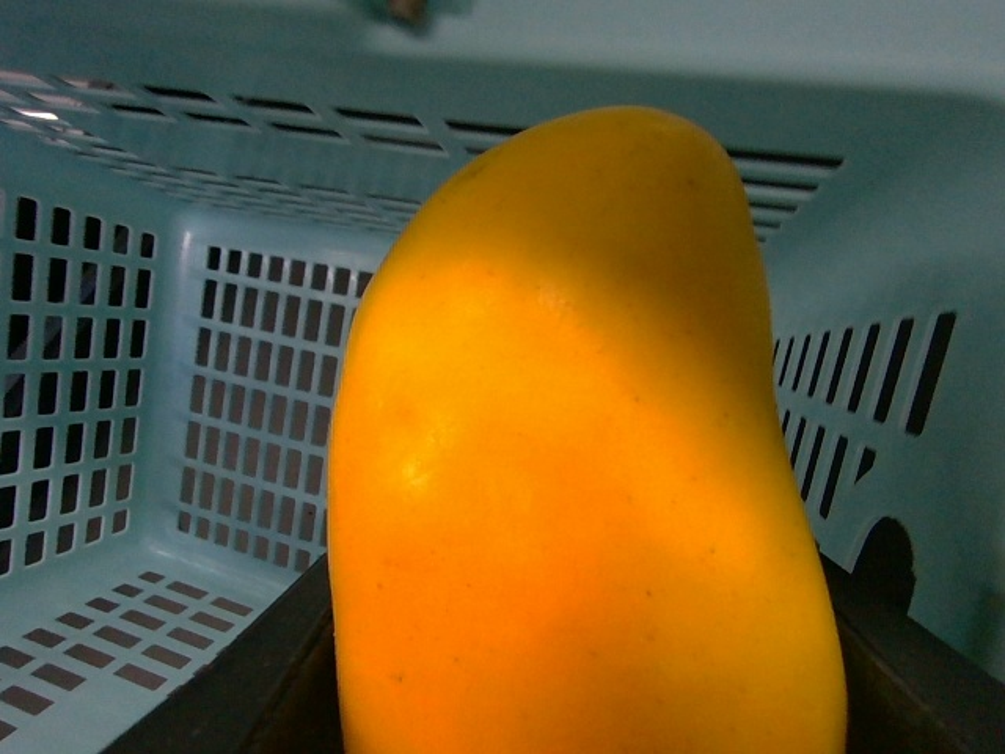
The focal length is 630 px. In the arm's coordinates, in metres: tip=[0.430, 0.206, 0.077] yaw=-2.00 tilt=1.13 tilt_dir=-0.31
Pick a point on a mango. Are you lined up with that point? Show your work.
Mango: pixel (580, 456)
Going straight down, the gripper lands at: (552, 524)
Offset right in the image ≈ 0.010 m
Offset up in the image ≈ -0.009 m, after correcting for the viewing angle (in raw pixels, the point is above the landing spot)
Image right, in the arm's axes = (cos(yaw), sin(yaw)) = (cos(-2.00), sin(-2.00)) = (-0.416, -0.909)
Image up, in the arm's axes = (-sin(yaw), cos(yaw)) = (0.909, -0.416)
Move = offset right * image right + offset up * image up = 0.010 * (-0.416, -0.909) + (-0.009) * (0.909, -0.416) = (-0.012, -0.005) m
Goal = tip + move = (0.430, 0.206) + (-0.012, -0.005) = (0.418, 0.201) m
Distance to move = sqrt((-0.012)^2 + (-0.005)^2) = 0.013 m
Lined up (within 0.02 m)? 0.013 < 0.02, so yes
